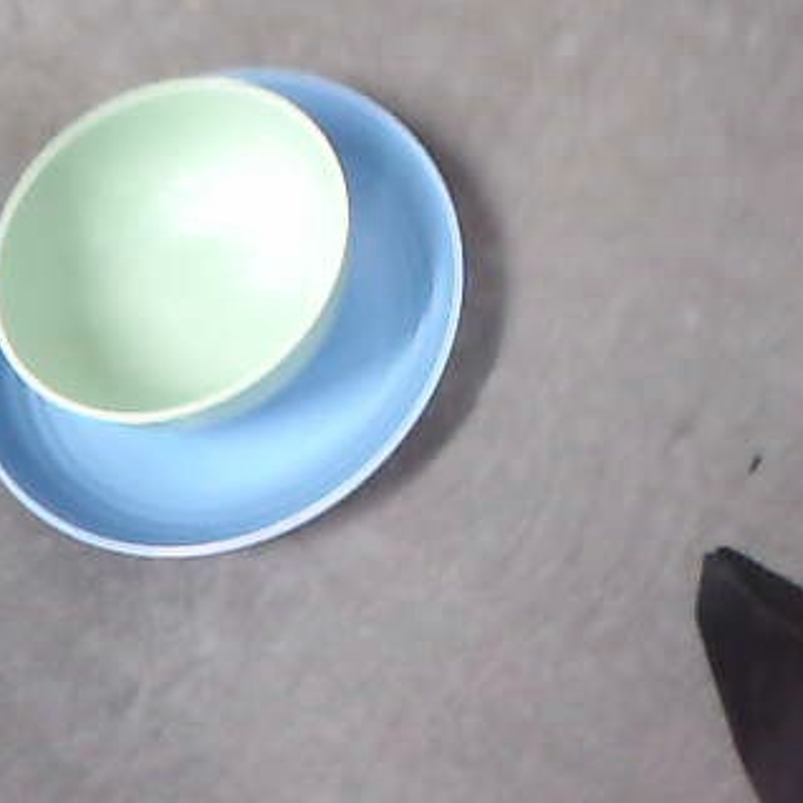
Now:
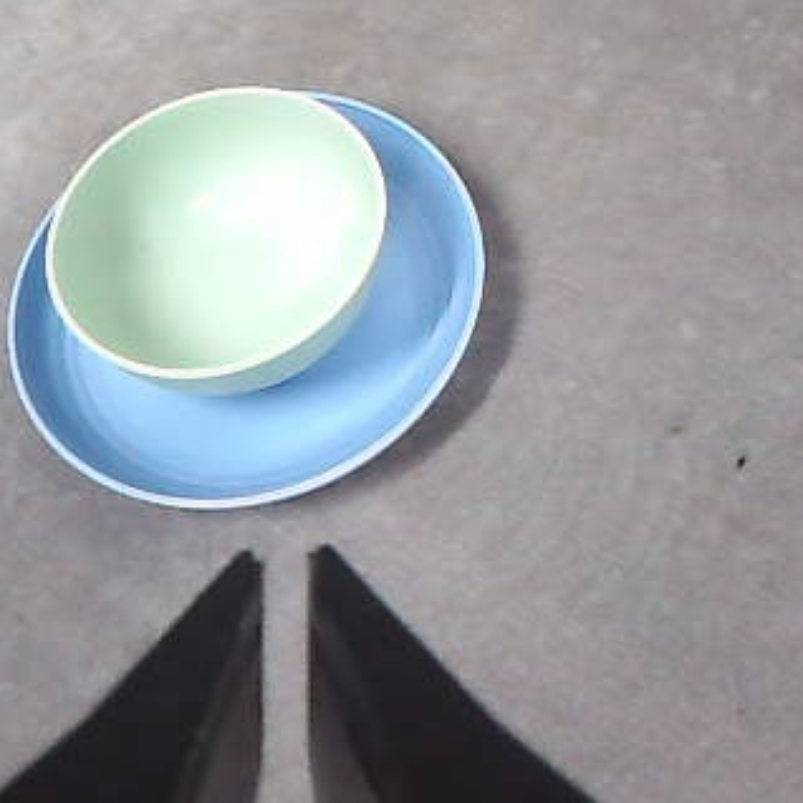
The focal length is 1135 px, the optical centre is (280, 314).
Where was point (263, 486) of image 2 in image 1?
[244, 523]
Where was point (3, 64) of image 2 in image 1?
out of view
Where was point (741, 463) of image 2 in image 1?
[755, 465]
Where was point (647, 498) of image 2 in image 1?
[654, 510]
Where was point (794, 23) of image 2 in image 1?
out of view
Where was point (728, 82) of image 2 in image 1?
[723, 20]
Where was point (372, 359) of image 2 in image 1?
[349, 371]
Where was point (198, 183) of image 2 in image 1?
[148, 186]
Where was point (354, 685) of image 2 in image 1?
on the gripper
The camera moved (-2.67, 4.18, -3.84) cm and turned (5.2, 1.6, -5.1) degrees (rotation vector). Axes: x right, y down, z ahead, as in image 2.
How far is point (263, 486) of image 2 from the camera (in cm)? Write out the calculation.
Same point in image 1: (244, 523)
Lens distortion: small
With the camera's turn undone = (244, 523) rotated by (-5.2, -1.6, 5.1) degrees = (188, 626)
Disparity in y = 626 - 486 = 140 px
Pixels from centre = 626 - 314 = 312 px
Depth = (focal length * move down - pixels from centre * move ahead) / disparity = (1135 * 4.18 - 312 * (-3.84)) / 140 = (4744.3 - (-1198.08)) / 140 = 5942.38 / 140 = 42.4 cm
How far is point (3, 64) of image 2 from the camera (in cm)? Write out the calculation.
Same point in image 1: out of view, so can't triangulate
Depth ~ 59.5 cm
